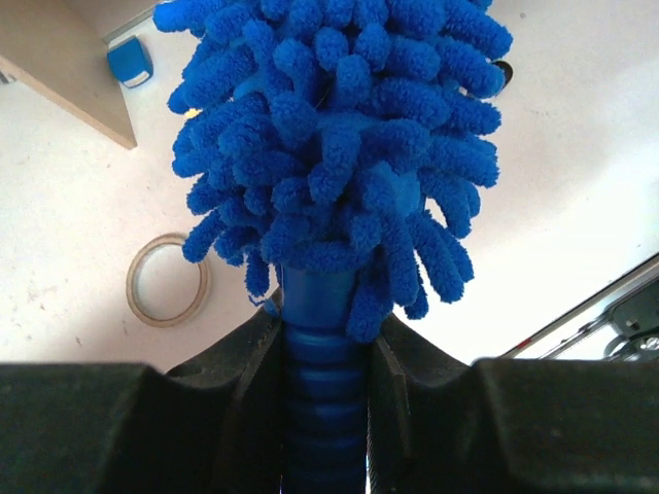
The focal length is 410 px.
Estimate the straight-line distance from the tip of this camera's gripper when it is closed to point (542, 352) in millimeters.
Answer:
273

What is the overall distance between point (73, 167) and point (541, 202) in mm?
505

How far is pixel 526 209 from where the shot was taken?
1.194 feet

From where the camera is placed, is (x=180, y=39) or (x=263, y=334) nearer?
(x=263, y=334)

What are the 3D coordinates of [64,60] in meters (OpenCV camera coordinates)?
(-0.257, -0.181, 0.388)

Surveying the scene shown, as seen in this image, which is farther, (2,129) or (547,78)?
(2,129)

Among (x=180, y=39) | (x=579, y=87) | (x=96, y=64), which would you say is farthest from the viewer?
(x=180, y=39)

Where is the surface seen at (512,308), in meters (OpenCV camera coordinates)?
(0.159, 0.054, 0.351)

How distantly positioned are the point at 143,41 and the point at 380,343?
0.53 meters

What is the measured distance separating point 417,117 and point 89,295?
0.45 m

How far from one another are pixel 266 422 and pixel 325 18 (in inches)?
3.45

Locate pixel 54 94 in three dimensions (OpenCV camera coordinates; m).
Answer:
(-0.241, -0.133, 0.350)

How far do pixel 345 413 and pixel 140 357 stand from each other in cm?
36.5

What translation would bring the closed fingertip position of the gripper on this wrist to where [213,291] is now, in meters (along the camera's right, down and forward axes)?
(-0.115, 0.028, 0.257)

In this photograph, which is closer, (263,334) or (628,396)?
(628,396)

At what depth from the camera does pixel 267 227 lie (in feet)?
0.35

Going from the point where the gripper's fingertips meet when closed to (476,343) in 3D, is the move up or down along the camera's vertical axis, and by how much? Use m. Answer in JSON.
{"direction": "down", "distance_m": 0.066}

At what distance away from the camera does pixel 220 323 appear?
39.9cm

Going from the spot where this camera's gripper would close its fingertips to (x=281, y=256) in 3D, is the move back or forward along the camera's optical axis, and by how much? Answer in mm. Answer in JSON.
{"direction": "back", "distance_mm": 52}

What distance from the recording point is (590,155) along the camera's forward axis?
0.36 metres

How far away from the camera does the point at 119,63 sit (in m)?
0.46

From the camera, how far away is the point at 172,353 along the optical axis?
40.3 centimetres

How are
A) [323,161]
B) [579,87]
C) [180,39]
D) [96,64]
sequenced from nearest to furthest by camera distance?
[323,161]
[579,87]
[96,64]
[180,39]

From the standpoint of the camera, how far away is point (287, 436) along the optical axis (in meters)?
0.11

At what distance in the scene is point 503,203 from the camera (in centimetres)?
36.9

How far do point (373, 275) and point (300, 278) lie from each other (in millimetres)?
19

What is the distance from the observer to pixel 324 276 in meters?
0.10
